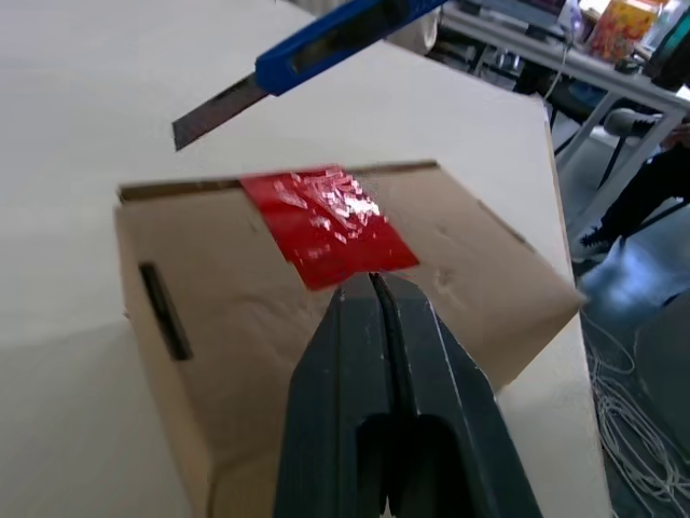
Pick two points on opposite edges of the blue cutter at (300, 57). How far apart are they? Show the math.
Actual span: about 1.2 cm
Endpoints: (290, 38), (311, 76)
Span in pixels = sqrt((311 - 290)^2 + (76 - 38)^2) = 43 px
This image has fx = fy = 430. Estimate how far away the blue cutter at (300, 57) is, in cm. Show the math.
Depth = focal length * actual span / span in pixels = 430 * 1.2 / 43 = 12.0 cm
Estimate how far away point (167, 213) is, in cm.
13.9
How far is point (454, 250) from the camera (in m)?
0.166
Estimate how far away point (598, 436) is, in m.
0.208
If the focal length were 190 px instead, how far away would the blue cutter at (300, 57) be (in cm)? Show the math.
Depth = focal length * actual span / span in pixels = 190 * 1.2 / 43 = 5.3 cm
